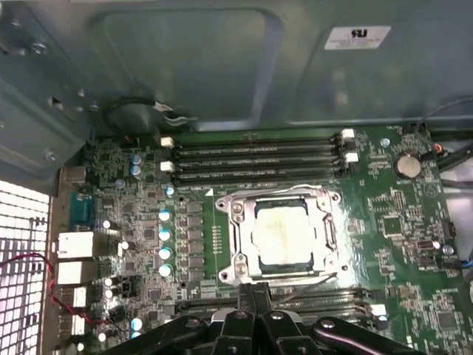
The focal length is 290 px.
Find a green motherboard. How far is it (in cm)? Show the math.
Pixel: (233, 203)
Opposite edges: (114, 240), (454, 240)
Size in pixels = 454 - 114 = 340 px
True size ≈ 27.6 cm
Distance from the camera = focal length · true size / size in pixels = 290 · 27.6 / 340 = 23.5 cm
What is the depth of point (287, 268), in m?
0.23
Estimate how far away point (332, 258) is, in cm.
22.7
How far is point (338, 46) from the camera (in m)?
0.16
